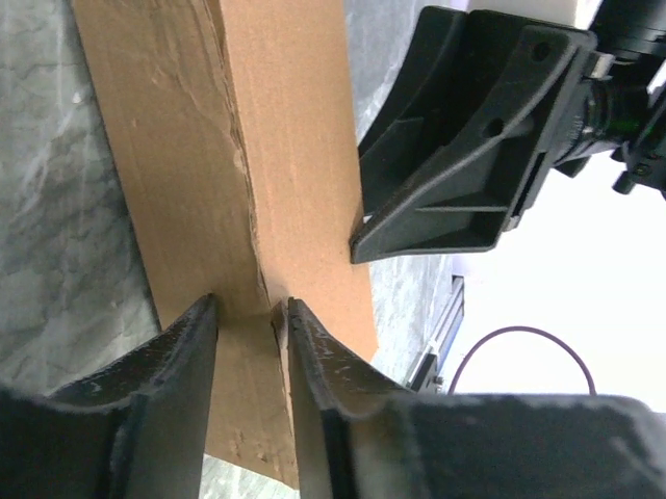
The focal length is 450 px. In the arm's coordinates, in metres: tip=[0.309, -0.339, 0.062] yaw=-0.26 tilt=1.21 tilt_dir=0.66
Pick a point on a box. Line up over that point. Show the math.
Box: pixel (222, 72)
Spot straight below the gripper: (253, 304)
Error right in the image ≈ -0.027 m
Error up in the image ≈ 0.066 m
Image right, in the arm's axes = (cos(yaw), sin(yaw)) = (cos(-0.26), sin(-0.26)) = (0.966, -0.257)
Image up, in the arm's axes = (-sin(yaw), cos(yaw)) = (0.257, 0.966)
Move = error right × image right + error up × image up = -0.027 × (0.966, -0.257) + 0.066 × (0.257, 0.966) = (-0.009, 0.071) m
Goal = tip + move = (0.309, -0.339) + (-0.009, 0.071) = (0.300, -0.268) m
Distance to move = √((-0.009)² + 0.071²) = 0.072 m
Lined up before moving (within 0.02 m)? 0.072 ≥ 0.02, so no
